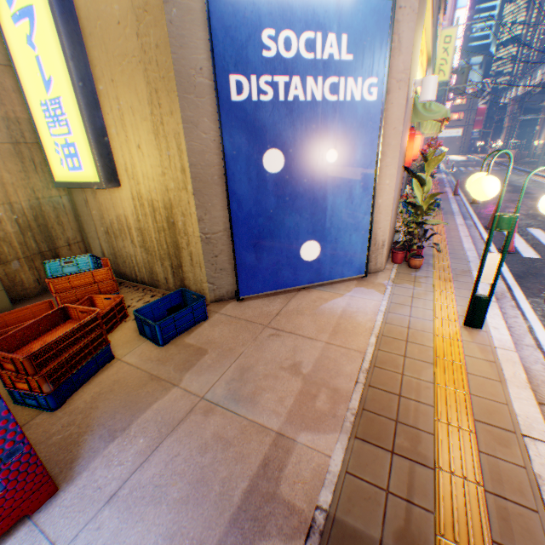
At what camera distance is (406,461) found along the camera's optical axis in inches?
93.7

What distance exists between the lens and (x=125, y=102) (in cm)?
421

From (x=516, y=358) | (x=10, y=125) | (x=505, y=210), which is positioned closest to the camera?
(x=516, y=358)

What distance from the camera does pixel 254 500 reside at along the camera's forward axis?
2.17 metres

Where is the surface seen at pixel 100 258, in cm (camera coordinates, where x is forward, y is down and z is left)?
(502, -26, 317)

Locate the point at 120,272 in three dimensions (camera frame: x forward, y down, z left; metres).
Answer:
(6.11, -0.01, 3.41)

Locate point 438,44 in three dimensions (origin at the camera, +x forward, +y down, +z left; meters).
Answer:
(15.30, -12.79, -9.30)

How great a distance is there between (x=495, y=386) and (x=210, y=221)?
4360 mm

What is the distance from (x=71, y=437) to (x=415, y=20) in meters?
7.20

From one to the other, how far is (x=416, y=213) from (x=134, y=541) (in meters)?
6.50

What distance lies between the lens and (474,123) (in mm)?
59844

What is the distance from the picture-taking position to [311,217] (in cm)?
478

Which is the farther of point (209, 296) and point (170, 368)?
point (209, 296)

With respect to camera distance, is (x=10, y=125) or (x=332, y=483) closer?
(x=332, y=483)

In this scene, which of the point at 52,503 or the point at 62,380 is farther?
the point at 62,380

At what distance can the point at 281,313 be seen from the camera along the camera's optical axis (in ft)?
15.2

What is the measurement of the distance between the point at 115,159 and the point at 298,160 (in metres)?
3.22

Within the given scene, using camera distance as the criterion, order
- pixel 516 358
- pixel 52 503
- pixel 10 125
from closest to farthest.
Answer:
pixel 52 503 → pixel 516 358 → pixel 10 125

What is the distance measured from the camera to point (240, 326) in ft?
14.3

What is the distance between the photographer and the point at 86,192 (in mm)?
5570

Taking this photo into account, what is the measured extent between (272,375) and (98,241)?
5101mm

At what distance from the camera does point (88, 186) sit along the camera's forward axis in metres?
4.96

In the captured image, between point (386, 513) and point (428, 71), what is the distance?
15464mm
